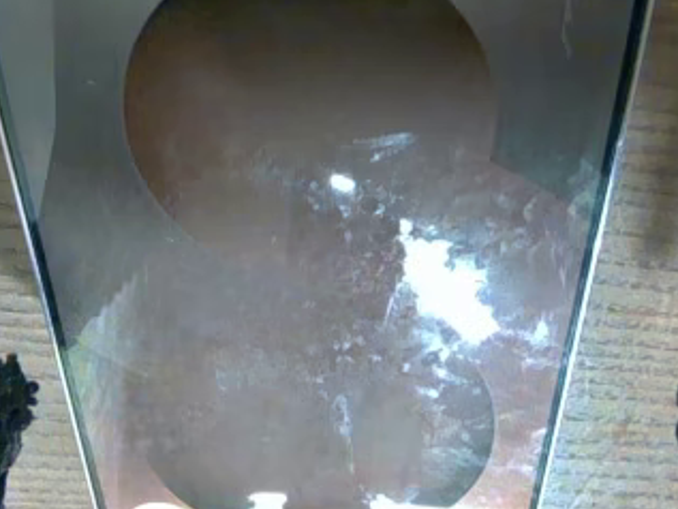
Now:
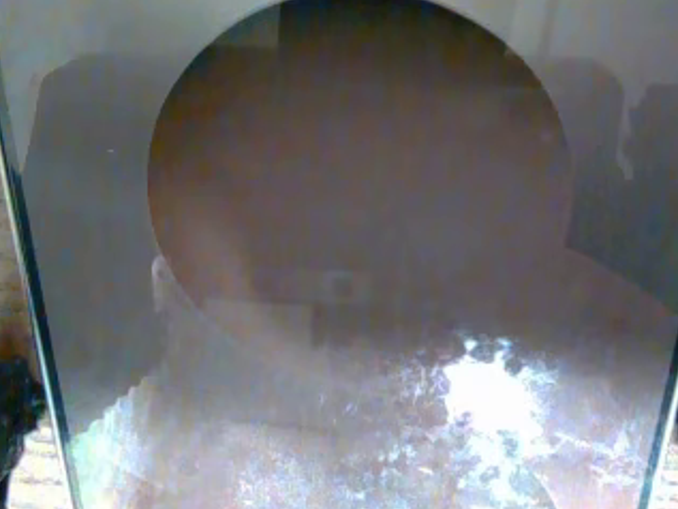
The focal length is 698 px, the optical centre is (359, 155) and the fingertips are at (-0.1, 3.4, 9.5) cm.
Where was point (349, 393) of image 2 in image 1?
[306, 291]
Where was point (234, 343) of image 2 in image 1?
[206, 250]
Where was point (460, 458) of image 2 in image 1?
[405, 346]
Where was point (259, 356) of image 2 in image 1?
[228, 261]
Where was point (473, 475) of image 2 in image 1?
[416, 360]
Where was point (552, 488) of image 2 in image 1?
[483, 370]
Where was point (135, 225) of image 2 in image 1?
[115, 149]
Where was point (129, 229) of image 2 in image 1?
[110, 153]
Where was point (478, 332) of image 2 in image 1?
[416, 237]
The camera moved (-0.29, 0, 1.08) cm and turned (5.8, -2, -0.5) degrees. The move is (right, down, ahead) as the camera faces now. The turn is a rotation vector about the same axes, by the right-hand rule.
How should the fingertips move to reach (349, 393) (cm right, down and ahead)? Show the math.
In image 1: (306, 291)
Lens distortion: small
With the camera's turn undone = (306, 291) rotated by (-5.8, 2, 0.5) degrees = (328, 365)
Parallax in y = 365 - 393 = -28 px
Pixels from centre = 365 - 155 = 210 px
Depth = (focal length * move down - pixels from centre * move ahead) / parallax = (698 * 0 - 210 * 1.08) / (-28) = (0 - 226.8) / (-28) = -226.8 / (-28) = 8.1 cm
Right of the camera = (x - centre x) * depth / focal length = (349 - 359) * 8.1 / 698 = -0.1 cm
Down from the camera = (y - centre y) * depth / focal length = (393 - 155) * 8.1 / 698 = 2.8 cm
Offset = (right, down, depth) - fingertips = (-0.1, 2.8, 8.1) - (-0.1, 3.4, 9.5) = (0.0, -0.6, -1.4) cm
Is that point where the fingertips would close? maybe
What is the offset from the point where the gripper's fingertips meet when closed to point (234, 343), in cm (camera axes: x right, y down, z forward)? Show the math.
In image 1: (206, 250)
Lens distortion: small
With the camera's turn undone = (206, 250) rotated by (-5.8, 2, 0.5) degrees = (228, 321)
Parallax in y = 321 - 343 = -22 px
Pixels from centre = 321 - 155 = 166 px
Depth = (focal length * move down - pixels from centre * move ahead) / parallax = (698 * 0 - 166 * 1.08) / (-22) = (0 - 179.28) / (-22) = -179.28 / (-22) = 8.1 cm
Right of the camera = (x - centre x) * depth / focal length = (234 - 359) * 8.1 / 698 = -1.5 cm
Down from the camera = (y - centre y) * depth / focal length = (343 - 155) * 8.1 / 698 = 2.2 cm
Offset = (right, down, depth) - fingertips = (-1.5, 2.2, 8.1) - (-0.1, 3.4, 9.5) = (-1.4, -1.2, -1.4) cm
Is that point where the fingertips would close? maybe
